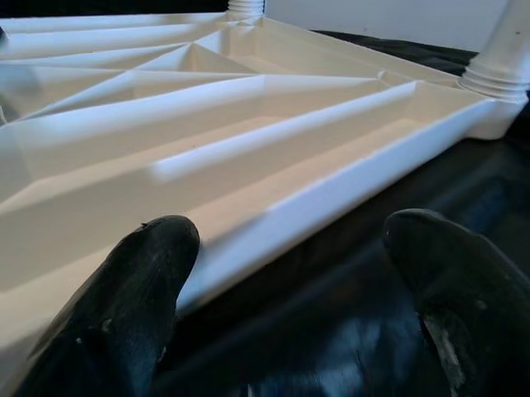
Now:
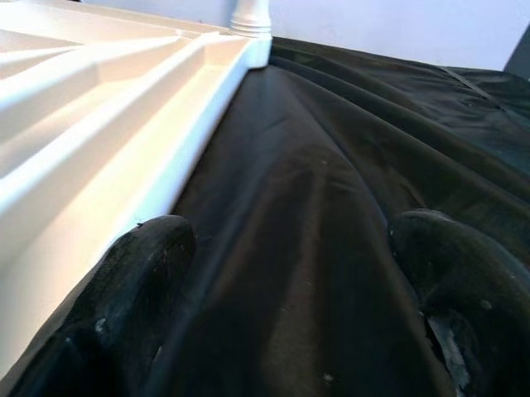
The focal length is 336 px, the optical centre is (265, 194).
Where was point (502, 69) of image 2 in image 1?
out of view
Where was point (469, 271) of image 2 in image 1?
on the gripper
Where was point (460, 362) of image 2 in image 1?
on the gripper
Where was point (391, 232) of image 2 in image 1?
on the gripper
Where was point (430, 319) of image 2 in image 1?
on the gripper
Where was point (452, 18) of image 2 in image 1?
out of view
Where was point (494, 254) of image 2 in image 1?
on the gripper
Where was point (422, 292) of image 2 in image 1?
on the gripper
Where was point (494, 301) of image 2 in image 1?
on the gripper
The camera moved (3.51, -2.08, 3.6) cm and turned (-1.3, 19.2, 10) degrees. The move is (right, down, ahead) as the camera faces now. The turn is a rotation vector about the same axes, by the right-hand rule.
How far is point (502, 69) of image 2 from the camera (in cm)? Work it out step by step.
Same point in image 1: out of view, so can't triangulate
Depth by eye: about 58.8 cm
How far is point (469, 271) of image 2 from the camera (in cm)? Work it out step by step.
Same point in image 1: it moves with the camera, so can't triangulate
Depth by eye: about 6.7 cm
